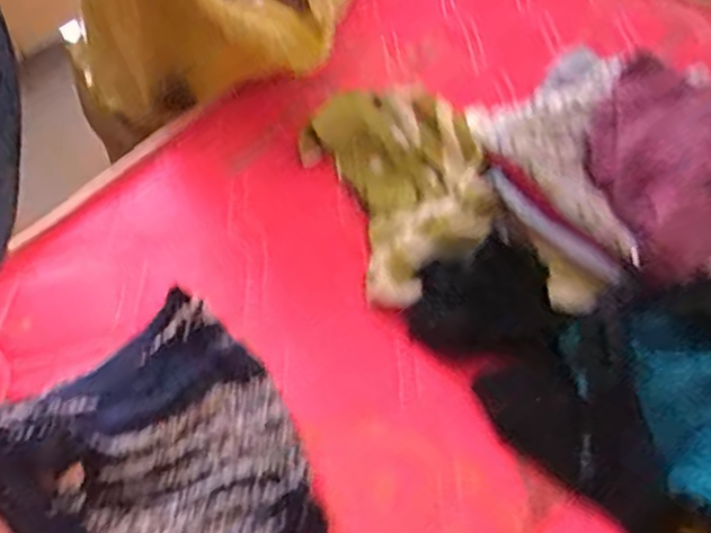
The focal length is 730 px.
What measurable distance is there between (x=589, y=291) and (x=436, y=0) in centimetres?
51.2

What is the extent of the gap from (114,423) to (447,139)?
16.99 inches

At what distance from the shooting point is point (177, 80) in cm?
75.7

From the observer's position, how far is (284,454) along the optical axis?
0.518 metres

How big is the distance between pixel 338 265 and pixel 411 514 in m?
0.232

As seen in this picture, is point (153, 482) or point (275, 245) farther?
point (275, 245)

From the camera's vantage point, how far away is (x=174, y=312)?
1.935 feet

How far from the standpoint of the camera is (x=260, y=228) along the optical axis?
69.1 cm

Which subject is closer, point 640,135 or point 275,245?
point 275,245

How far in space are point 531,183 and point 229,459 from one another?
0.365 m

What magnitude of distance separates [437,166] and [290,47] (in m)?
0.195

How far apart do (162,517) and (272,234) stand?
0.961 feet

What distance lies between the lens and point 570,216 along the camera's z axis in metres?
0.665

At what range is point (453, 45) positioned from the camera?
922 millimetres

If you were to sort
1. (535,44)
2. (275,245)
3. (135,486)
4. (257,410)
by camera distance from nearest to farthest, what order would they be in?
1. (135,486)
2. (257,410)
3. (275,245)
4. (535,44)

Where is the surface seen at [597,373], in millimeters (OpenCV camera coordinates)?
(185, 82, 564)

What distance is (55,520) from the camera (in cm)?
45.9

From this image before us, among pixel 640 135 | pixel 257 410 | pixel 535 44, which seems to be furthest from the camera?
pixel 535 44

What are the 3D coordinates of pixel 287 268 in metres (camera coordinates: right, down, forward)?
(-0.062, 0.002, 0.664)

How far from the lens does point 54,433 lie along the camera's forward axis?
0.481 metres

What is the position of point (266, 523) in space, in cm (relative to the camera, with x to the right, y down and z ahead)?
(-5.8, 16.8, 47.7)

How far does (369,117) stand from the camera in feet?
2.536

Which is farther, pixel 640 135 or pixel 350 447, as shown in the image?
pixel 640 135
